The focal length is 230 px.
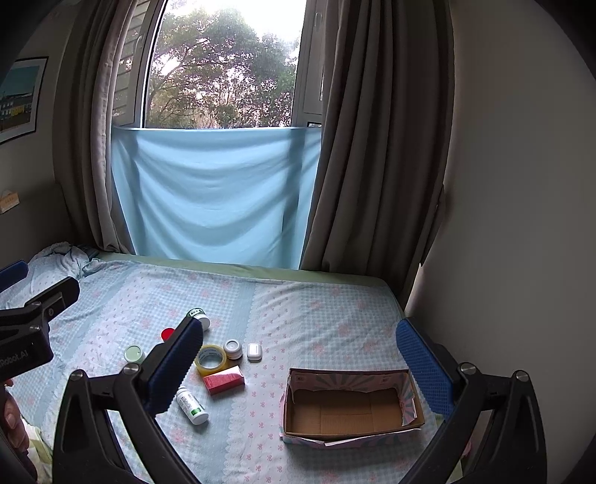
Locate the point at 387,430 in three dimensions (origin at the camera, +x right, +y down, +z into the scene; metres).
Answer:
(0.190, 0.375, 0.351)

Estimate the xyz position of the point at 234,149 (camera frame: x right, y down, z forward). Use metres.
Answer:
(-0.309, -0.510, 0.994)

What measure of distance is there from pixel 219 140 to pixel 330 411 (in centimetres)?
117.6

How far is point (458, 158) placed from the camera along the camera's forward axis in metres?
0.694

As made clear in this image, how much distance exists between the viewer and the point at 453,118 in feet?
2.198

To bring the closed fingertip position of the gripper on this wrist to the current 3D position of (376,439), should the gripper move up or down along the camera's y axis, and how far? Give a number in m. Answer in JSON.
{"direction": "down", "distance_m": 0.376}

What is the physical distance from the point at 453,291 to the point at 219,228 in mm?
1161

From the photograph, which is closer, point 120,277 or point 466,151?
point 466,151

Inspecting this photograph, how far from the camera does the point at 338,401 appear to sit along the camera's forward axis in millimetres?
509

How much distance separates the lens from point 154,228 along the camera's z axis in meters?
1.172

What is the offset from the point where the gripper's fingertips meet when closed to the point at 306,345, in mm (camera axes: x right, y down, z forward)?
(24, 248, 550)

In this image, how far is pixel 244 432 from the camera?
414 millimetres

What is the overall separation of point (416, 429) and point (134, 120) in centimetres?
173.1

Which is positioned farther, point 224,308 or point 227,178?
point 227,178

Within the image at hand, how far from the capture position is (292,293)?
88.7 centimetres

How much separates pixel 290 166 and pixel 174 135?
2.099ft

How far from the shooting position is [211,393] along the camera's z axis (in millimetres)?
485

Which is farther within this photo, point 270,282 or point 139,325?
point 270,282

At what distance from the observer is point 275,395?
1.710 feet

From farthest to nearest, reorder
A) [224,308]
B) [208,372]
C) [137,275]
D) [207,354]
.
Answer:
1. [137,275]
2. [224,308]
3. [207,354]
4. [208,372]

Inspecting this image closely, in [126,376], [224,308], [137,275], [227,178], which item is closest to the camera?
[126,376]

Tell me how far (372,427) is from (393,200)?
86.5cm

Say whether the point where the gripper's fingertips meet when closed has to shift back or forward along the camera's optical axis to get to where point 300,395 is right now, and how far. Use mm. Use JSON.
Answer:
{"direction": "forward", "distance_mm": 390}

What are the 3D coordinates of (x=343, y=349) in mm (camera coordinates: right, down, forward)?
(141, 299, 669)

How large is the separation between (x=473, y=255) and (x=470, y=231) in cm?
9.1

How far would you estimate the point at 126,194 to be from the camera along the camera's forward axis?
1043 millimetres

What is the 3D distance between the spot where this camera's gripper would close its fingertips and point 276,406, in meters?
0.512
